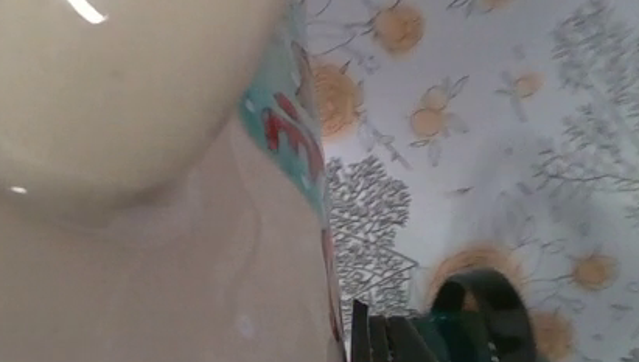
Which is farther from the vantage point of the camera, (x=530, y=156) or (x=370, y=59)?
(x=530, y=156)

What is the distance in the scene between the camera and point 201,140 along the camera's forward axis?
0.224ft

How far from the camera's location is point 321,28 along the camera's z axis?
24.5cm

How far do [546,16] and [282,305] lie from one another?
0.718 ft

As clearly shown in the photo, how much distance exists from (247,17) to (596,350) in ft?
0.95

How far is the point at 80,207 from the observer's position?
0.07 meters

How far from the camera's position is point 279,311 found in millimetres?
74

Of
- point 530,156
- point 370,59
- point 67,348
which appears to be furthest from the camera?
point 530,156

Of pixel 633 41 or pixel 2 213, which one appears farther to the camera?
pixel 633 41

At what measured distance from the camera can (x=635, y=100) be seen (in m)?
0.27

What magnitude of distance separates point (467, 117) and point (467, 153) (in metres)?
0.01

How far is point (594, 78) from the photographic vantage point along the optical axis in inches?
10.56

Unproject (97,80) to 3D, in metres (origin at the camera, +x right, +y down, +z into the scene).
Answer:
(-0.020, -0.009, 0.060)

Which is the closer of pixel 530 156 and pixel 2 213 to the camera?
pixel 2 213

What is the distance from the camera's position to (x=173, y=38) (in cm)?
6.1

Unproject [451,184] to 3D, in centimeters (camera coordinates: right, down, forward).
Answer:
(5.3, 0.1, 27.1)

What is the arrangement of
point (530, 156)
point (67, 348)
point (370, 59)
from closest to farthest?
point (67, 348) → point (370, 59) → point (530, 156)

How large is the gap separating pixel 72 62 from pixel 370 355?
4.7 centimetres

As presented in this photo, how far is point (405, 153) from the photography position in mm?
264

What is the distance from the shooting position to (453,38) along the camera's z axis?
0.25 m

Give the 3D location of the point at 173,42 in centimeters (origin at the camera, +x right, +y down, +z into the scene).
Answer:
(-1.4, -1.3, 6.1)

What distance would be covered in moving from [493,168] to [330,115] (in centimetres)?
7.2
